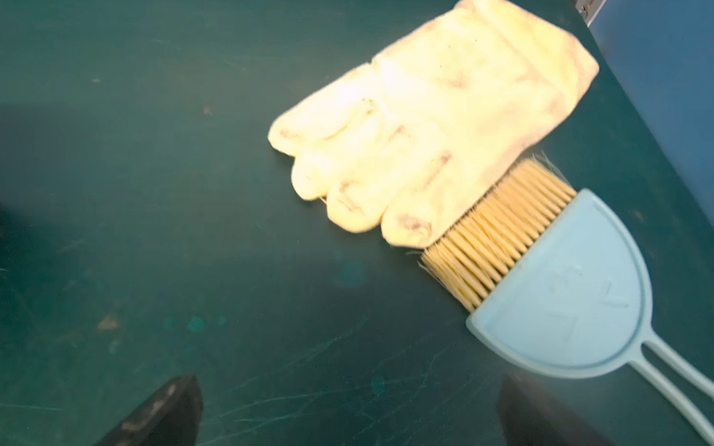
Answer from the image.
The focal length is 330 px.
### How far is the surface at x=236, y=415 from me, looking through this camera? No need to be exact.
Approximately 6 inches.

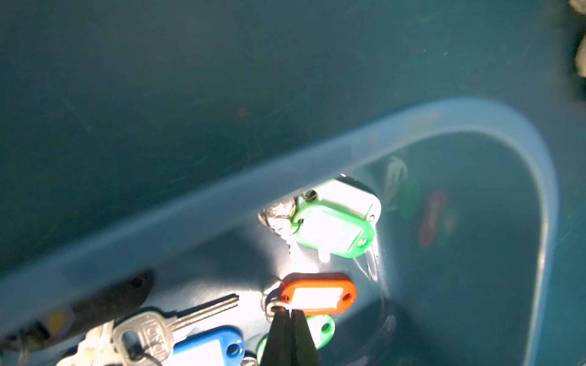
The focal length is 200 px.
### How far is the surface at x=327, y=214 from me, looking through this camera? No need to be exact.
Approximately 4 inches.

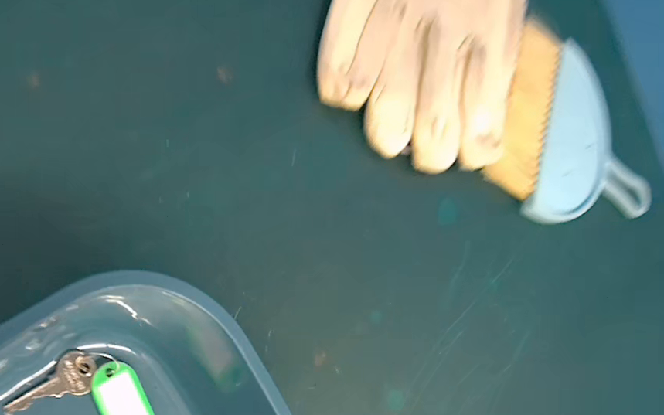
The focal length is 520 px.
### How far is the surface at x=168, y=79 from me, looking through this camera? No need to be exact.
Approximately 10 inches.

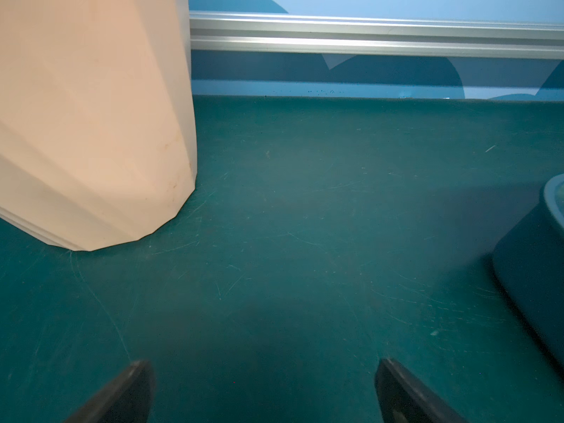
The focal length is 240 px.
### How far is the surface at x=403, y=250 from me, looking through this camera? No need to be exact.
Approximately 8 inches.

